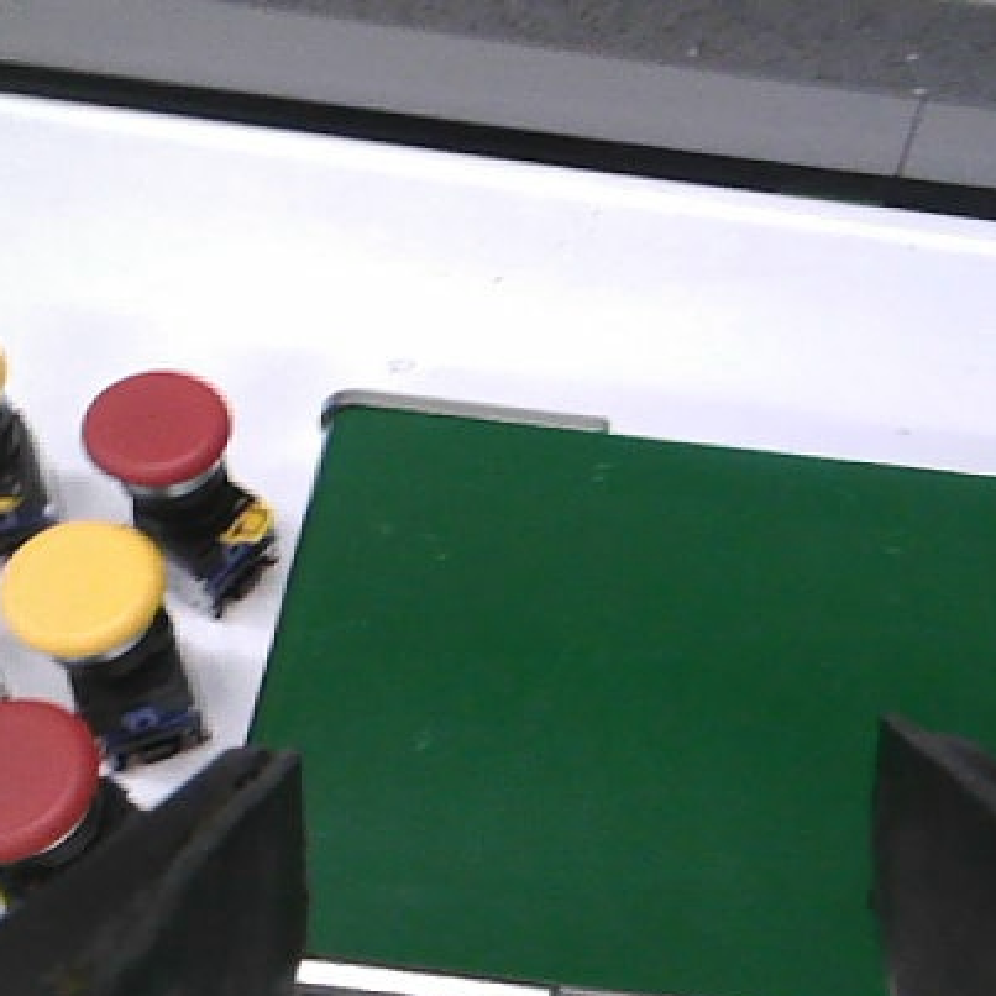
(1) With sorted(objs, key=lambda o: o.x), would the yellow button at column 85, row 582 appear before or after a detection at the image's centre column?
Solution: Before.
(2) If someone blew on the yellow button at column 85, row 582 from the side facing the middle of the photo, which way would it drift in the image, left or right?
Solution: Left.
